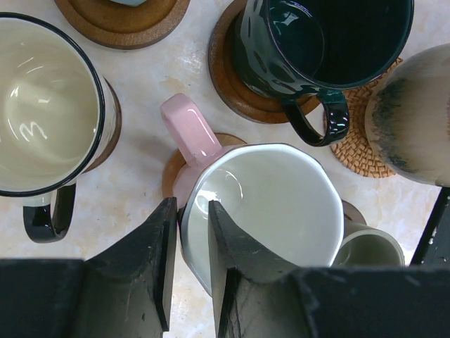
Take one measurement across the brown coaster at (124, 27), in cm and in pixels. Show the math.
True size: about 8.1 cm
Edges: (71, 24), (178, 24)
Size in the image = 178 - 71 = 107 px
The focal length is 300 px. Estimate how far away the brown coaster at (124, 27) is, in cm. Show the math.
Depth = focal length * true size / size in the image = 300 * 8.1 / 107 = 22.7 cm
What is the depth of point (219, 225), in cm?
10.7
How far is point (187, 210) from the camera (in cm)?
13.5
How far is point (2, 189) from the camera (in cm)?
15.4
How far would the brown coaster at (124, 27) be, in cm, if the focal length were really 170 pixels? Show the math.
Depth = focal length * true size / size in the image = 170 * 8.1 / 107 = 12.9 cm
